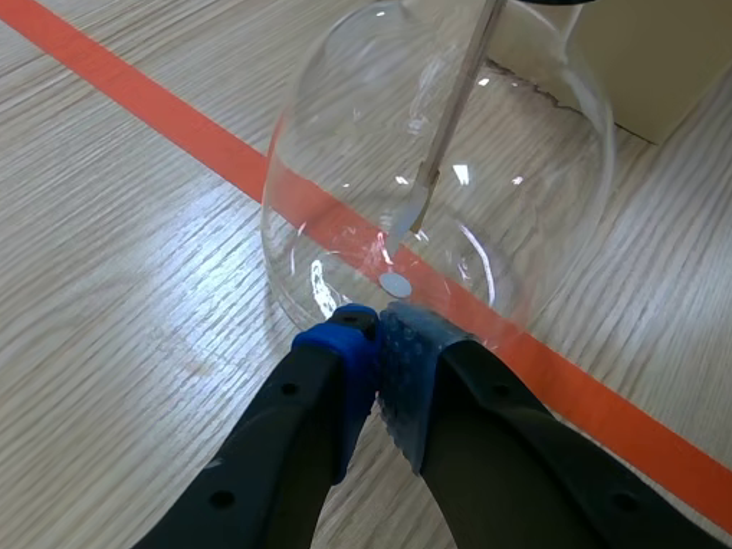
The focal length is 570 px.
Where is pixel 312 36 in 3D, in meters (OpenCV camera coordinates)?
(-0.025, -0.113, 0.272)

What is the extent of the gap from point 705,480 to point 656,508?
0.143m

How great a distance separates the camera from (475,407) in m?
0.090

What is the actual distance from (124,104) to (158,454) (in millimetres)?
147

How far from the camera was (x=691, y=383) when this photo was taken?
0.662ft

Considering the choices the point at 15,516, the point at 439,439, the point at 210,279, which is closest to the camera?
the point at 439,439

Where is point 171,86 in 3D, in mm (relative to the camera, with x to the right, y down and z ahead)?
(-82, -80, 239)

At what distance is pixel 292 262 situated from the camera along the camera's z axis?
19.6cm

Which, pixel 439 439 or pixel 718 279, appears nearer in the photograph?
pixel 439 439

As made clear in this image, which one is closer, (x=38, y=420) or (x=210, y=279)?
(x=38, y=420)

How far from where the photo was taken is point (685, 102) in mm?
254

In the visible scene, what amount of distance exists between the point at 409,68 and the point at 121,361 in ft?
0.395

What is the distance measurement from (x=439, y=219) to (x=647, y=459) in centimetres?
10.8

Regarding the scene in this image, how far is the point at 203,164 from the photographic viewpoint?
218 mm

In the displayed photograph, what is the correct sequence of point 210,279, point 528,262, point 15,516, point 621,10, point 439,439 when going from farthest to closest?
point 621,10 → point 528,262 → point 210,279 → point 15,516 → point 439,439

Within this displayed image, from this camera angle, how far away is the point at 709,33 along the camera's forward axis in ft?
0.764

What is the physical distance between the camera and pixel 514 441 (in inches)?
3.16

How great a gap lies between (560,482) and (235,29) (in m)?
0.257

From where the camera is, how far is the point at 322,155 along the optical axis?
0.223m

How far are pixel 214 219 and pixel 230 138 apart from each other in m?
0.041

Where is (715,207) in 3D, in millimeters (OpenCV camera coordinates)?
(152, -29, 255)

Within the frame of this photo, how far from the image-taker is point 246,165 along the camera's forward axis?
0.221 m

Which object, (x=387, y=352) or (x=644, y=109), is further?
(x=644, y=109)
